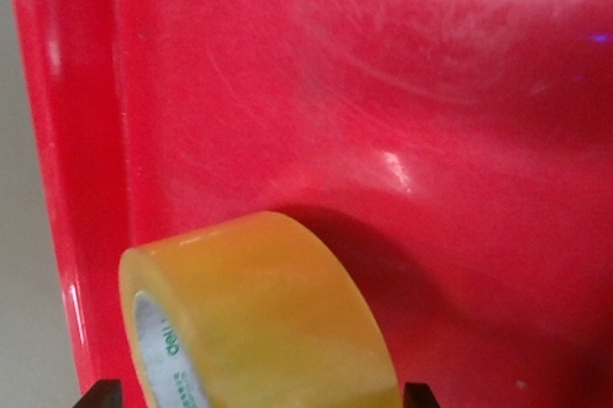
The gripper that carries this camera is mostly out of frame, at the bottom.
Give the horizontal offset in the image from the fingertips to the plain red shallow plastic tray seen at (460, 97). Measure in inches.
Roughly 2.3 inches to the right for the plain red shallow plastic tray seen at (460, 97).
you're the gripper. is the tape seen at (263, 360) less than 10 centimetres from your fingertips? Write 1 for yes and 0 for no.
1
